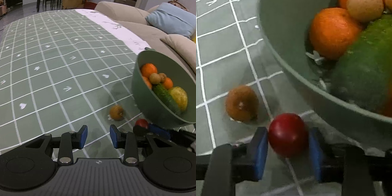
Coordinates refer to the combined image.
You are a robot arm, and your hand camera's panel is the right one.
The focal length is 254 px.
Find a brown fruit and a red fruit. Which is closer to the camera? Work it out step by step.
Brown fruit: pixel (241, 104), depth ≈ 18.0 cm
Red fruit: pixel (288, 134), depth ≈ 13.5 cm
Compare the depths: 13.5 < 18.0
Answer: red fruit
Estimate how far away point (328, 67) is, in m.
0.21
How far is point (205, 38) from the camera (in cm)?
26.9
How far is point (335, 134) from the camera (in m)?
0.17
